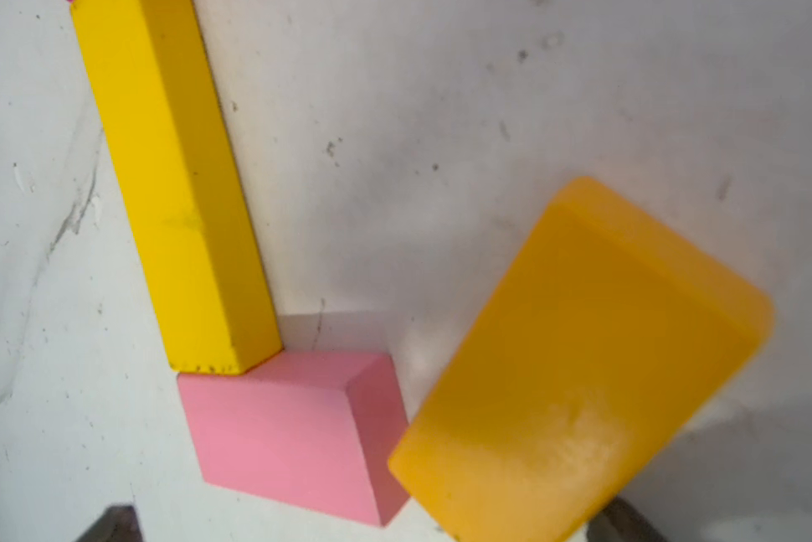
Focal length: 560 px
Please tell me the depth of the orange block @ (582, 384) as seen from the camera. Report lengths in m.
0.082 m from the camera.
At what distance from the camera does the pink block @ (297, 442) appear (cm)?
Roughly 12.4 cm from the viewpoint.
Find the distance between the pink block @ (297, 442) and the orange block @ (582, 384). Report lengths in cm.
It comes to 6.7 cm.
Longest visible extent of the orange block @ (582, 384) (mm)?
Best guess, 63 mm.
